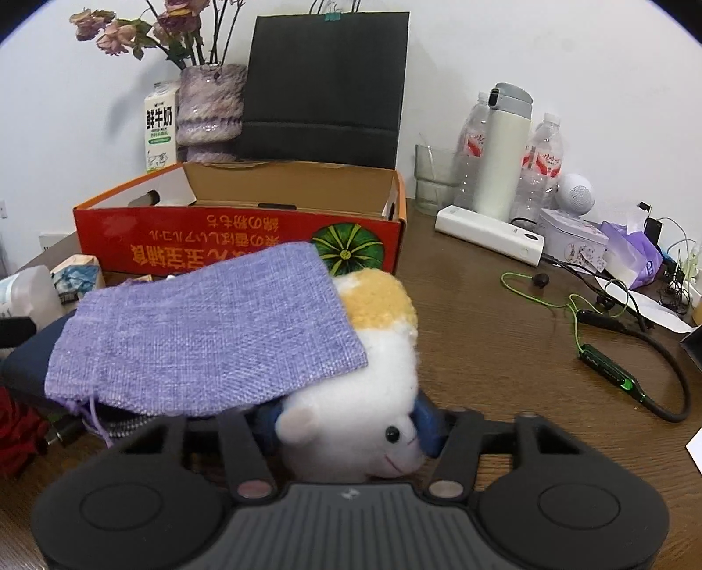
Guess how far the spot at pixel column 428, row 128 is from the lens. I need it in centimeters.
51 cm
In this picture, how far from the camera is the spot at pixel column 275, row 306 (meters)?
0.15 m
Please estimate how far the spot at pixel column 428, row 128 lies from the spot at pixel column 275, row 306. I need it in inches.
20 in
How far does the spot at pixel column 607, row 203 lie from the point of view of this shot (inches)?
20 in
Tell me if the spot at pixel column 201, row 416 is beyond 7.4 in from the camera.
no
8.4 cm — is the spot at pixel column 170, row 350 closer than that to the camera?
no
